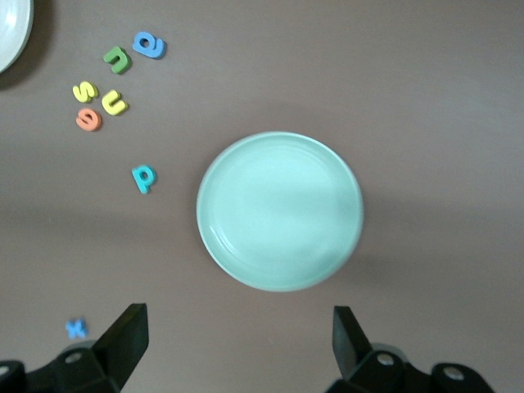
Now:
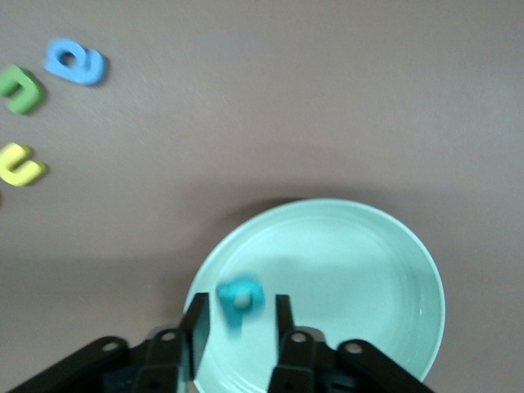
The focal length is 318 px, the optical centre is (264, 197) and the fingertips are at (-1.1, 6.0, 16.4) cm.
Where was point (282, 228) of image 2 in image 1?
[263, 153]
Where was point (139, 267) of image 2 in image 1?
[175, 169]
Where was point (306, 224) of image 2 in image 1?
[278, 151]
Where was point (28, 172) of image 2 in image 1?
[119, 107]
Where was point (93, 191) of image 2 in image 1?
[153, 121]
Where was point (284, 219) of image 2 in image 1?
[264, 146]
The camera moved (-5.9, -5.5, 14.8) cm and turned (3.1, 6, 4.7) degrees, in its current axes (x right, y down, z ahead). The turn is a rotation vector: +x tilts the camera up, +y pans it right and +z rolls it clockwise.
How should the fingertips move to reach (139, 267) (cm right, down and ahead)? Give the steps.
In image 1: (175, 169)
Lens distortion: small
Without the rotation = (175, 169) rotated by (-3.1, -6, -4.7) degrees = (137, 195)
Disparity in y = 195 − 267 = -72 px
Pixels from centre = 195 − 197 = -2 px
Depth = (focal length × move down − pixels from centre × move ahead) ÷ disparity = (318 × (-5.5) − (-2) × 14.8) ÷ (-72) = (-1749 − (-29.6)) ÷ (-72) = -1719.4 ÷ (-72) = 23.9 cm
Right of the camera = (x − centre x) × depth ÷ focal length = (139 − 264) × 23.9 ÷ 318 = -9.4 cm
Down from the camera = (y − centre y) × depth ÷ focal length = (267 − 197) × 23.9 ÷ 318 = 5.3 cm
From the fingertips = (right, down, depth) − fingertips = (-9.4, 5.3, 23.9) − (-1.1, 6.0, 16.4) = (-8.3, -0.7, 7.5) cm
Between the fingers? no
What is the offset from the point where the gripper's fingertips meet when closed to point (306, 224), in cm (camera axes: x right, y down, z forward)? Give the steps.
In image 1: (278, 151)
Lens distortion: small
Without the rotation = (278, 151) rotated by (-3.1, -6, -4.7) degrees = (242, 169)
Disparity in x = 242 − 306 = -64 px
Pixels from centre = 242 − 264 = -22 px
Depth = (focal length × move right − pixels from centre × move ahead) ÷ disparity = (318 × (-5.9) − (-22) × 14.8) ÷ (-64) = (-1876.2 − (-325.6)) ÷ (-64) = -1550.6 ÷ (-64) = 24.2 cm
Right of the camera = (x − centre x) × depth ÷ focal length = (306 − 264) × 24.2 ÷ 318 = 3.2 cm
Down from the camera = (y − centre y) × depth ÷ focal length = (224 − 197) × 24.2 ÷ 318 = 2.1 cm
From the fingertips = (right, down, depth) − fingertips = (3.2, 2.1, 24.2) − (-1.1, 6.0, 16.4) = (4.3, -3.9, 7.8) cm
Between the fingers? no
